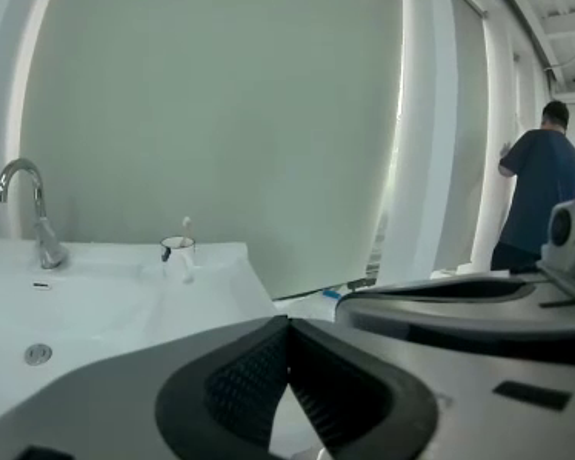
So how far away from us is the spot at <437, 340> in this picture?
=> 7cm
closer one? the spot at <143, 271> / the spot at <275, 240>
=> the spot at <143, 271>
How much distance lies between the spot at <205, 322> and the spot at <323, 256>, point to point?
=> 72cm
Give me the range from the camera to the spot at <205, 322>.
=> 40cm
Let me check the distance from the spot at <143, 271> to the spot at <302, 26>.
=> 101cm
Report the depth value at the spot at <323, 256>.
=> 104cm
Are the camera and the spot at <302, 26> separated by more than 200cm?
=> no
